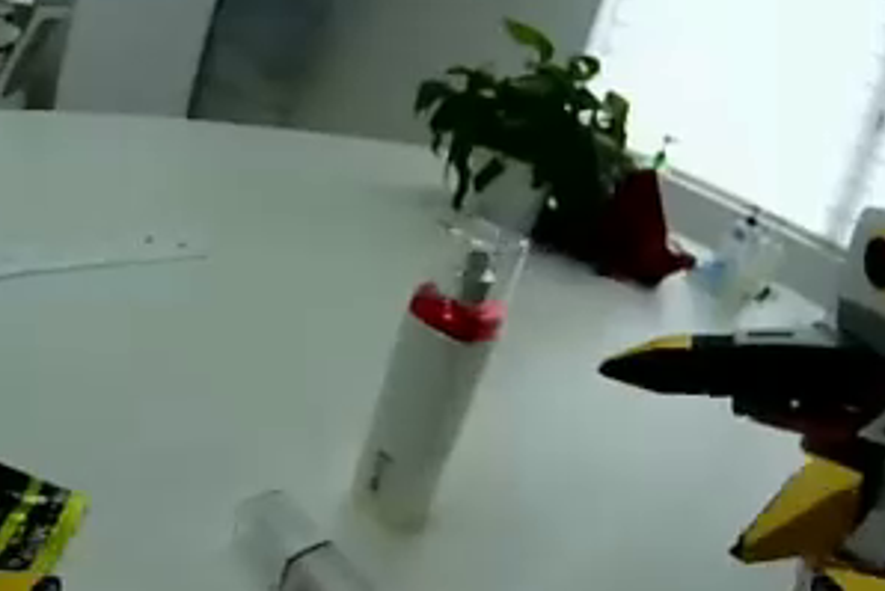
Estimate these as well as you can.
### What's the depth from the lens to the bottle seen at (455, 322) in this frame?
0.287 m

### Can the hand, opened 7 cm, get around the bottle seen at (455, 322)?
yes

